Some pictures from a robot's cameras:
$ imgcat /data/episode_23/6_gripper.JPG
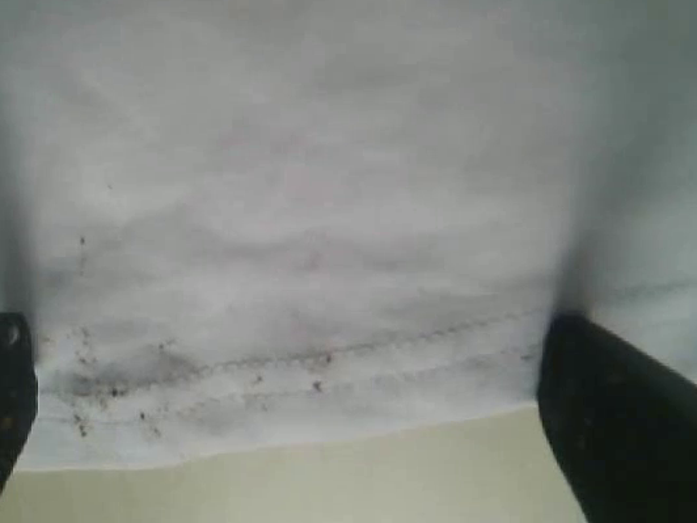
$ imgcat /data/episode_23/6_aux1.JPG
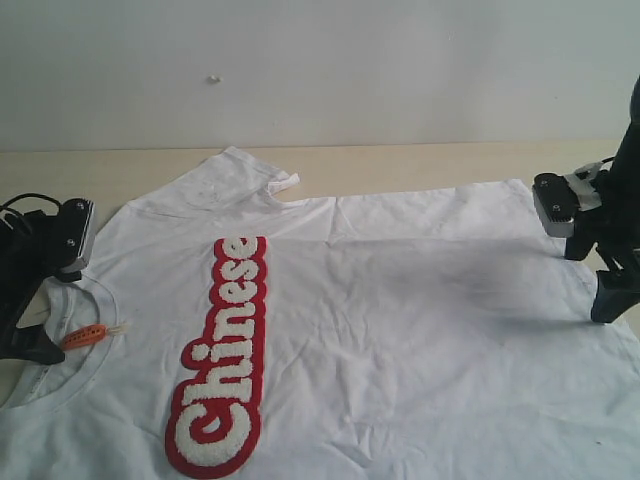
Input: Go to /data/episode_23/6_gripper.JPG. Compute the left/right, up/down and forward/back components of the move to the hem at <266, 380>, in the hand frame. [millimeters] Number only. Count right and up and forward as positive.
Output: -4, -8, +5
